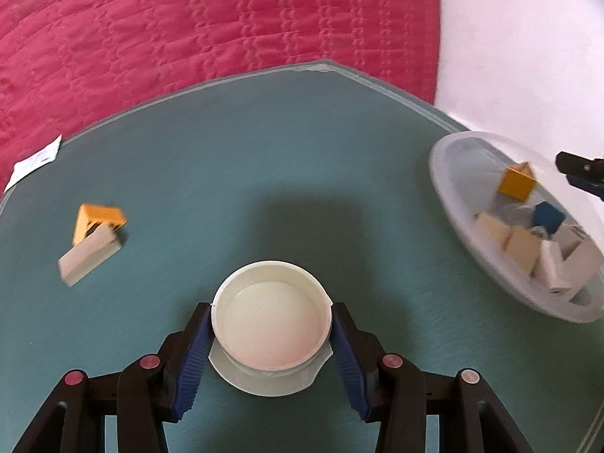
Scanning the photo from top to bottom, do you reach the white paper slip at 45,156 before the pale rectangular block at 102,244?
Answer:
Yes
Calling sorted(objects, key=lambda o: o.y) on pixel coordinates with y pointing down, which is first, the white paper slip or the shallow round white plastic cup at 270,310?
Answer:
The white paper slip
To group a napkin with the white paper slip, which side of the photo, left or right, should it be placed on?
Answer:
Left
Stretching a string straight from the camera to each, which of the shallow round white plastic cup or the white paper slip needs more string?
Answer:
The white paper slip
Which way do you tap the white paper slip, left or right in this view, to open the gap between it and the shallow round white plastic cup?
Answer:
Left
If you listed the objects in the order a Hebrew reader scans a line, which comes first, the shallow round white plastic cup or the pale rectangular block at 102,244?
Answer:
The shallow round white plastic cup
